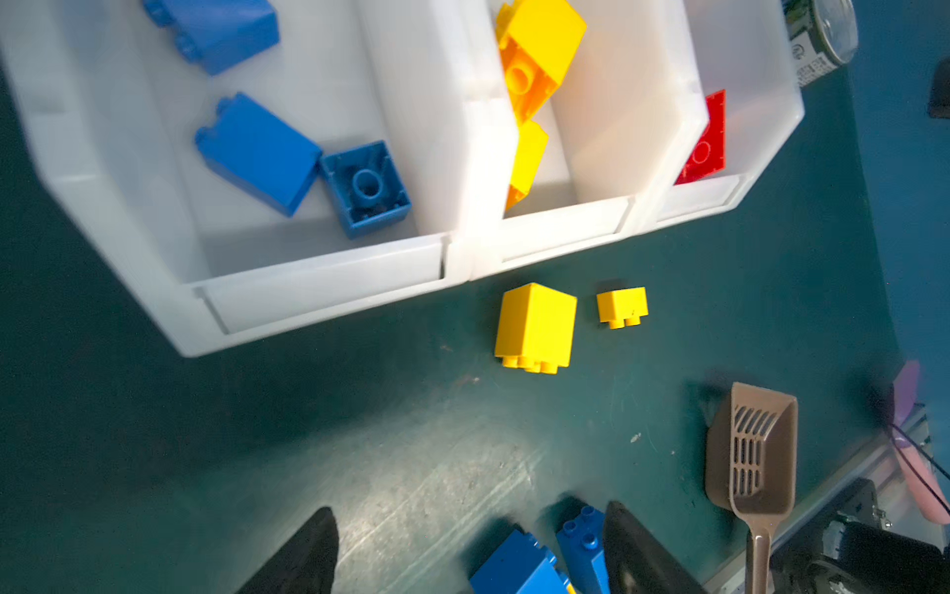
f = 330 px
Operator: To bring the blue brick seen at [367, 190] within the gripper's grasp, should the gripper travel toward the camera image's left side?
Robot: Yes.
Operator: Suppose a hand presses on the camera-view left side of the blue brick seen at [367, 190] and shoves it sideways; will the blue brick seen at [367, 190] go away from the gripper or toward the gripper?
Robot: Toward the gripper.
